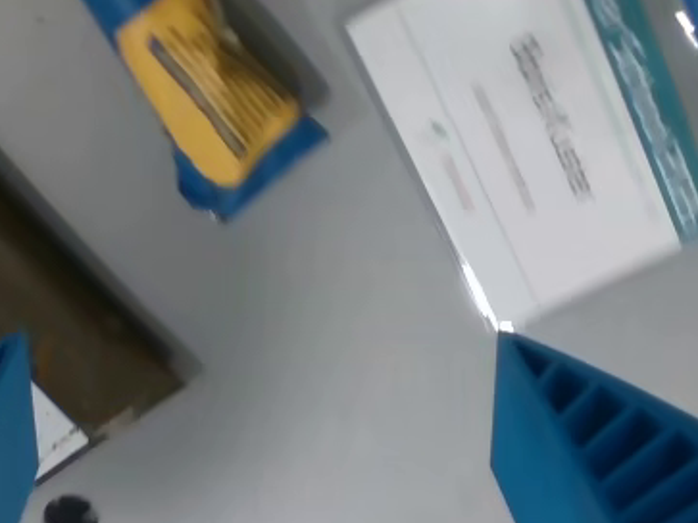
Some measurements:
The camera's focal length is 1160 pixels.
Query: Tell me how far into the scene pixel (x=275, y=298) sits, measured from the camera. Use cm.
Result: 35.1
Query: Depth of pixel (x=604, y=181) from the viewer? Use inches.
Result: 13.5
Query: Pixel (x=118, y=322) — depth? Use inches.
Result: 13.5
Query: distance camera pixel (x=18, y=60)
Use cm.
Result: 32.2
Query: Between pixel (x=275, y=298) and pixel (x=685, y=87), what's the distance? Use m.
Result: 0.130
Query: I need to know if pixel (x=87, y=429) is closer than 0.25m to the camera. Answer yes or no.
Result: No.
